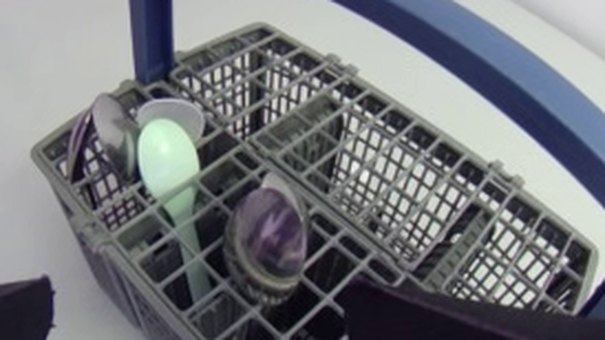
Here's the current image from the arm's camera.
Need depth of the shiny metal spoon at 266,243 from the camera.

Somewhere near 15.4 centimeters.

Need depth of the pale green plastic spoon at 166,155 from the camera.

Somewhere near 19.5 centimeters.

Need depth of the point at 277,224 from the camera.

Somewhere near 15.4 centimeters.

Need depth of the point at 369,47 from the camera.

Somewhere near 47.6 centimeters.

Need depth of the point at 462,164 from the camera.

Somewhere near 22.1 centimeters.

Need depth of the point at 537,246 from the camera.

Somewhere near 19.3 centimeters.

